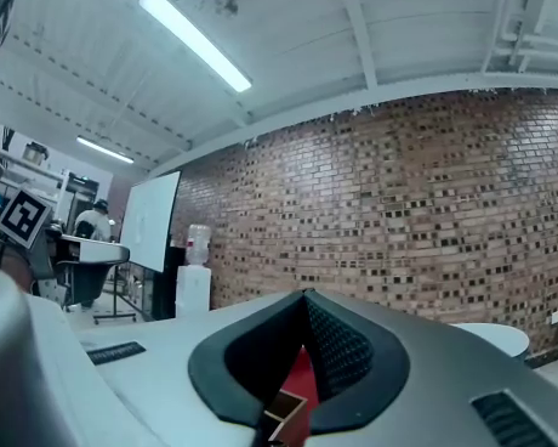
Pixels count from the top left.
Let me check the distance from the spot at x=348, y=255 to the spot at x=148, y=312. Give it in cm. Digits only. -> 293.9
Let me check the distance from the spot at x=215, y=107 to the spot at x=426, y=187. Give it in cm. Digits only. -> 295.1
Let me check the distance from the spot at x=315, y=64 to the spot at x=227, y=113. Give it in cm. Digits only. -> 143.6
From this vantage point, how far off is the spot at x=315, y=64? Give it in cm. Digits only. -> 158.6
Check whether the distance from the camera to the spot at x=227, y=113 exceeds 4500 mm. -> no
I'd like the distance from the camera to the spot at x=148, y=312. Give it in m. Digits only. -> 2.431
